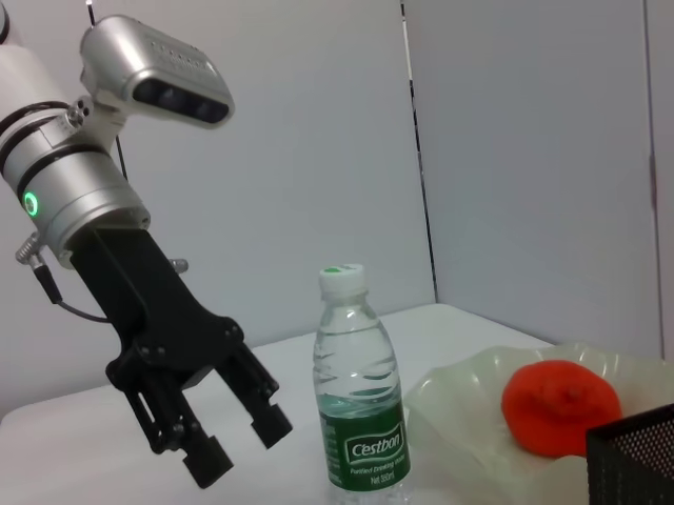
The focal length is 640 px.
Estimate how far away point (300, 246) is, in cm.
89.9
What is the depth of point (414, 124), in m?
0.92
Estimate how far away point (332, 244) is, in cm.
91.3
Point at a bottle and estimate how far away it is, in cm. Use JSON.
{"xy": [357, 389], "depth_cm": 42.6}
